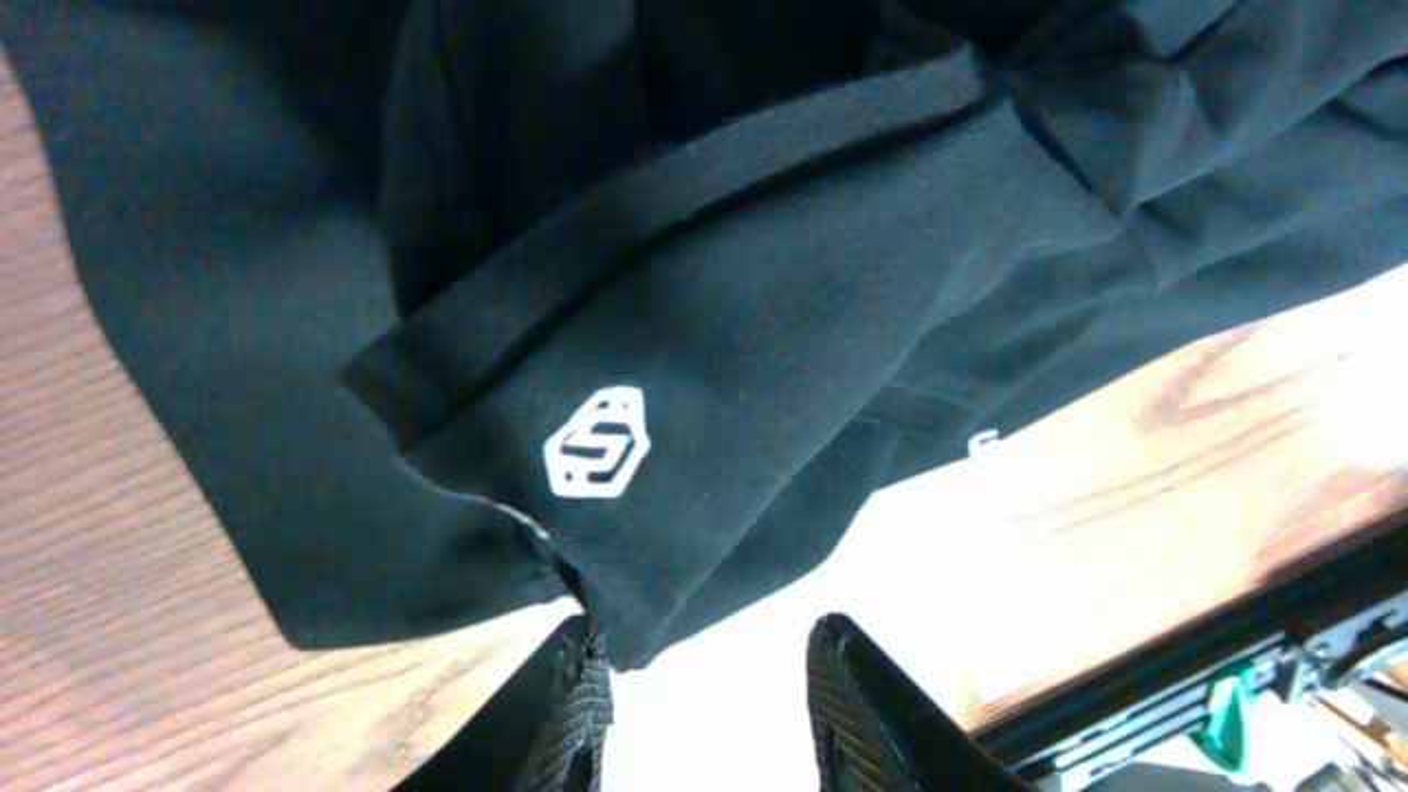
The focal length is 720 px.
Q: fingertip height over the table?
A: 10.6 cm.
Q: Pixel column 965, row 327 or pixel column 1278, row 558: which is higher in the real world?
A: Pixel column 965, row 327.
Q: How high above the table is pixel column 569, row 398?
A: 7.1 cm.
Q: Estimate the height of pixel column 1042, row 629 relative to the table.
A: 0.0 cm.
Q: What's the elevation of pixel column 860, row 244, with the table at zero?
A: 6.5 cm.
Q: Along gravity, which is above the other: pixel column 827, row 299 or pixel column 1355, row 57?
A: Pixel column 827, row 299.
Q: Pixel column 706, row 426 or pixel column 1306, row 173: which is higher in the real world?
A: Pixel column 706, row 426.
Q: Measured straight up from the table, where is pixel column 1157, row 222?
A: 2.1 cm.
